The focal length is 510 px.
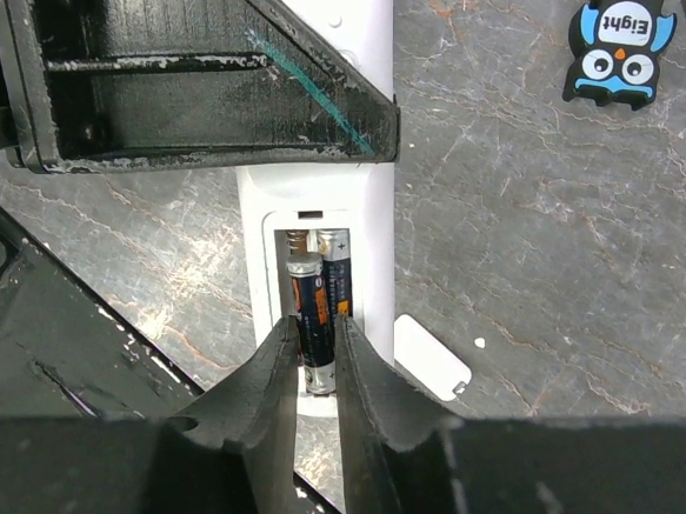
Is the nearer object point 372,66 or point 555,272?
point 372,66

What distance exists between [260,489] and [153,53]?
10.2 centimetres

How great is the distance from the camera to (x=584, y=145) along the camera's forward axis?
33.0 centimetres

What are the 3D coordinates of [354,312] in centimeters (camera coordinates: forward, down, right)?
(15.2, 1.6, 0.3)

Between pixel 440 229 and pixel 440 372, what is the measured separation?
0.304 ft

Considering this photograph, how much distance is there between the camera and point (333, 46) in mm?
124

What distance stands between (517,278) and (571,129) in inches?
3.94

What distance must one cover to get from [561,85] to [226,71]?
27.6cm

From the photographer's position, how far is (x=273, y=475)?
73mm

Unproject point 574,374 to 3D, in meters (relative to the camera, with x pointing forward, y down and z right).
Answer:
(0.333, 0.076, 0.150)

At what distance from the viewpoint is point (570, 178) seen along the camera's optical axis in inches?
13.02

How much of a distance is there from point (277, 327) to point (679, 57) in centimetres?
33.0

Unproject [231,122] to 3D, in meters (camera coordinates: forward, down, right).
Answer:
(0.124, -0.033, -0.027)

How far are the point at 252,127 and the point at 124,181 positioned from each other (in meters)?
0.260

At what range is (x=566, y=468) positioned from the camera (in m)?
0.032

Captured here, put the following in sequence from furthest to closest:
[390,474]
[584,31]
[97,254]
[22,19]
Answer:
[97,254] → [584,31] → [22,19] → [390,474]

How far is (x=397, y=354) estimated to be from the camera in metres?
0.336

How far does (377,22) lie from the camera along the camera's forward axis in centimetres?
12.7

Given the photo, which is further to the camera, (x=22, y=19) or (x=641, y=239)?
(x=641, y=239)

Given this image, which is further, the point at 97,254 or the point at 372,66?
the point at 97,254

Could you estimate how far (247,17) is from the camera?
0.379 ft

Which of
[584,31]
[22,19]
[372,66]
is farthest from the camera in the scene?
[584,31]

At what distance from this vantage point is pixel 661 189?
32.8cm
